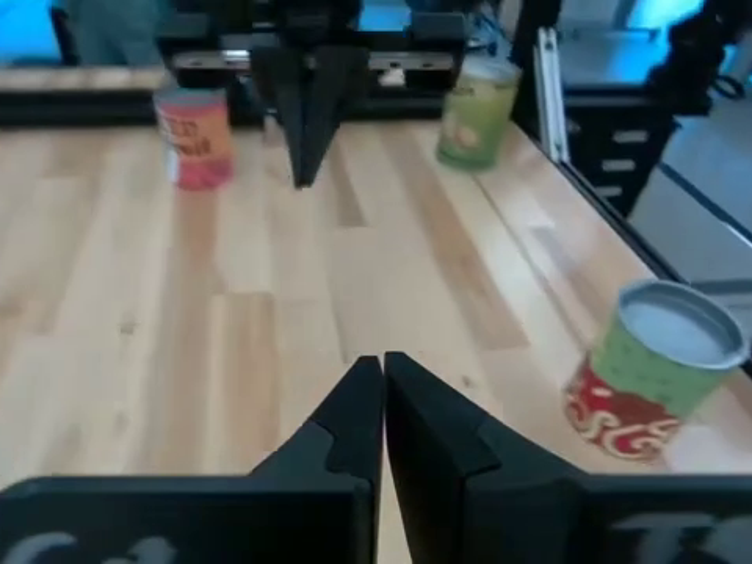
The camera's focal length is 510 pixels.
* **estimated width of the can at (669, 351):** 56 mm
* **the can at (669, 351) distance from viewpoint:** 254 mm
* **the can at (669, 351) len:** 103 mm
